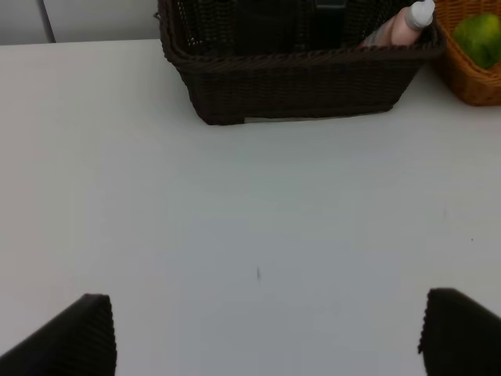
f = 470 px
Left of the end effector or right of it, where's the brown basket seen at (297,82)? Right
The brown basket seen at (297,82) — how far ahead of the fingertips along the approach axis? 39.4 centimetres
